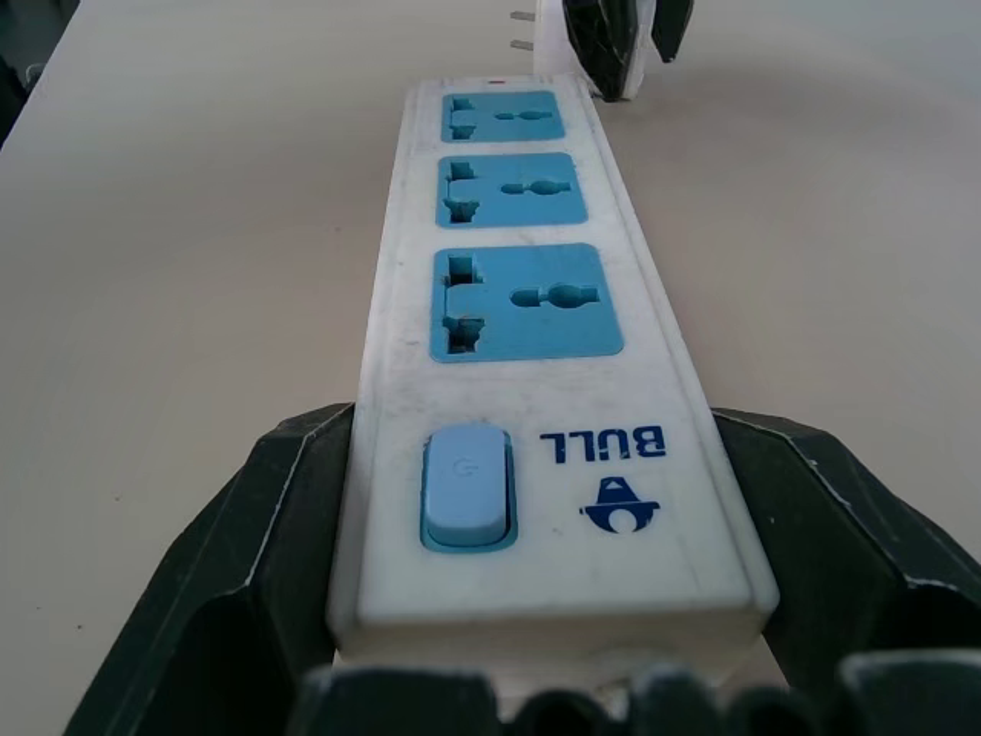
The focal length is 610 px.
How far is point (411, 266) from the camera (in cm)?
11.6
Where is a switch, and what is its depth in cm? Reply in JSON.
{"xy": [465, 494], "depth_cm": 7.6}
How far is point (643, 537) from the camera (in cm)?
7.5
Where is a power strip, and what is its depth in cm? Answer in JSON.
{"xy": [546, 528], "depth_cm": 7.6}
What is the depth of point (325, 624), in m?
0.071
